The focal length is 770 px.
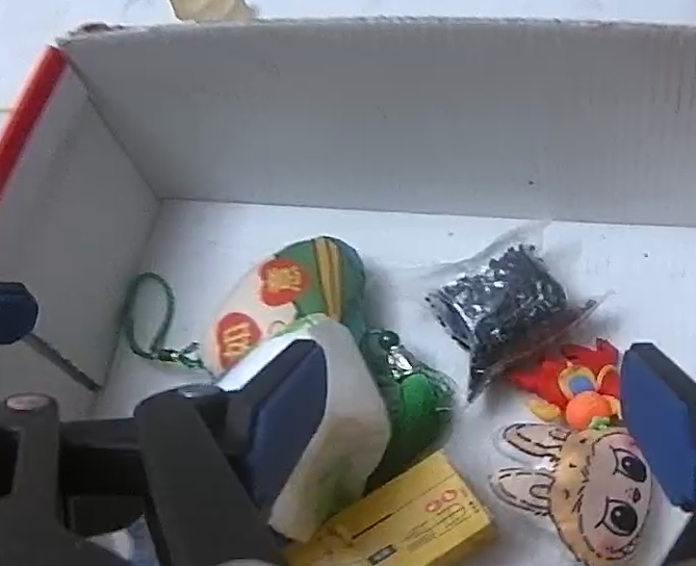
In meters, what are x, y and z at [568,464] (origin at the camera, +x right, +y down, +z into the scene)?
(0.068, 0.059, 0.236)

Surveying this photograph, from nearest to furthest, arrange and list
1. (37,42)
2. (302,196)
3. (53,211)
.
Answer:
(53,211), (302,196), (37,42)

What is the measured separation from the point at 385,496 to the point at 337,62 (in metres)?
0.15

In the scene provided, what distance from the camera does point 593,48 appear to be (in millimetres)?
224

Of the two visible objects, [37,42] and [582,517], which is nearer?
[582,517]

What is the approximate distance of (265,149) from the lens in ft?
1.03

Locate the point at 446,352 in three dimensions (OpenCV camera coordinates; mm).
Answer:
(38, 27, 299)

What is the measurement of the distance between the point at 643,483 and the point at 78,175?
0.24 m

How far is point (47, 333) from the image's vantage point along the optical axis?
295 millimetres

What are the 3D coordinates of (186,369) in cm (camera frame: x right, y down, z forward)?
(-6.9, 3.8, 32.5)

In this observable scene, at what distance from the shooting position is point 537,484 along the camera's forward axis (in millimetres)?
235

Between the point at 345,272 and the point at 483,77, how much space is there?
91 mm

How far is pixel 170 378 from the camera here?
0.33 m

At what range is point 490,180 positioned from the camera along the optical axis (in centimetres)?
29.8

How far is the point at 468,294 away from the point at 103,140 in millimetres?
168

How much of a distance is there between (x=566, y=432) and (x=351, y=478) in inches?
2.81

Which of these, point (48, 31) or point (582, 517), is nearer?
point (582, 517)

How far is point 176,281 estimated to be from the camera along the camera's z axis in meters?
0.35

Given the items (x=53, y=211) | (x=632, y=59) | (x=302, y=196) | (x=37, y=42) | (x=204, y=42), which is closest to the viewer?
(x=632, y=59)

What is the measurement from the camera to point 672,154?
0.26m

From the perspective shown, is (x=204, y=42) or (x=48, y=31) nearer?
(x=204, y=42)

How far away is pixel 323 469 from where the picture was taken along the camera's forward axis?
9.29 inches

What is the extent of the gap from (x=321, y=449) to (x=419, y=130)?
0.12 m
